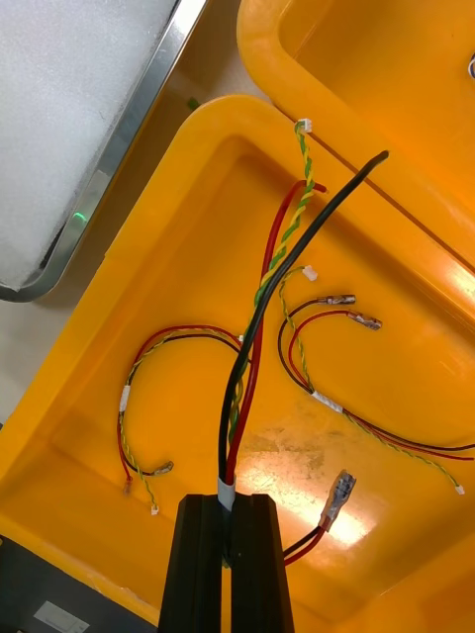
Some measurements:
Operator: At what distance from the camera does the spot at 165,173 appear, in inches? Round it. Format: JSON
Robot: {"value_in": 6}
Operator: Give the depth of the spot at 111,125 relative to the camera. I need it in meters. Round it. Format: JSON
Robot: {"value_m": 0.21}
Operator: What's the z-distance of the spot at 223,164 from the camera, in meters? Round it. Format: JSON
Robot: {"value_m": 0.18}
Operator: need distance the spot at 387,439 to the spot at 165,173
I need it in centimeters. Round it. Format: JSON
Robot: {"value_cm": 23}
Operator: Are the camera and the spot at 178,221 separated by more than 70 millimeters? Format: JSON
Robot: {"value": true}
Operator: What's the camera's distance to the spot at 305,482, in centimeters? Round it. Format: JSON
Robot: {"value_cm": 29}
